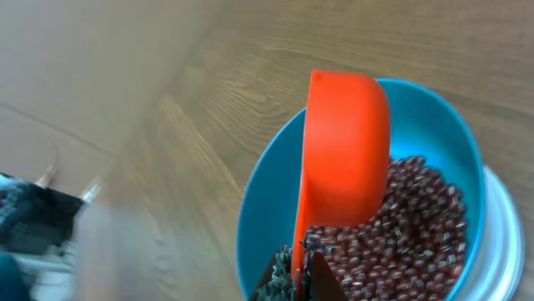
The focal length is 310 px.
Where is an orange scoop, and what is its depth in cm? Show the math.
Location: (345, 149)
Edges: (301, 173), (386, 182)
Span in pixels = √((386 − 301)² + (182 − 173)²) = 85 px
Physical span ≈ 3.0 cm
Depth = focal length × physical span ÷ span in pixels = 310 × 3.0 ÷ 85 = 10.9 cm
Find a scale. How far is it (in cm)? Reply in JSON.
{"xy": [485, 294], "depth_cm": 17.7}
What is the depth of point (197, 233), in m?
0.443
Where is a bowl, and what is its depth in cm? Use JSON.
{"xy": [431, 133], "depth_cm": 20.7}
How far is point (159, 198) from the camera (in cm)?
57.3
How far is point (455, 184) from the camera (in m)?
0.202
